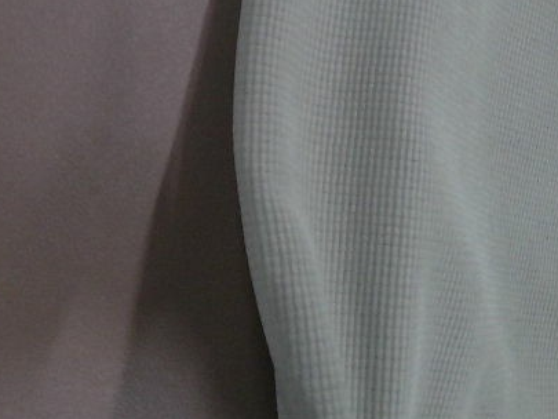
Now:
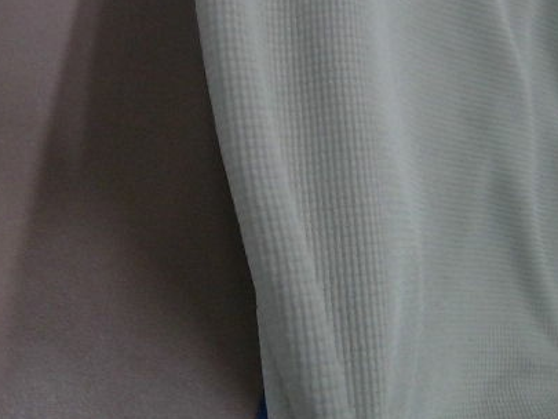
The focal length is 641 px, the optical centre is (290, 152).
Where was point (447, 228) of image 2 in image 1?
[517, 253]
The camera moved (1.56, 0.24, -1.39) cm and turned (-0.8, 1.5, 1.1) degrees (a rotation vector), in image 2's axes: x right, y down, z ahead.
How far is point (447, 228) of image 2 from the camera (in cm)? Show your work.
In image 1: (517, 253)
Lens distortion: small
Without the rotation = (517, 253) rotated by (0.8, -1.5, -1.1) degrees = (500, 239)
Disparity in x = 500 − 447 = 53 px
Pixels from centre = 500 − 290 = 210 px
Depth = (focal length × move right − pixels from centre × move ahead) ÷ disparity = (641 × 1.56 − 210 × (-1.39)) ÷ 53 = (999.96 − (-291.9)) ÷ 53 = 1291.86 ÷ 53 = 24.4 cm
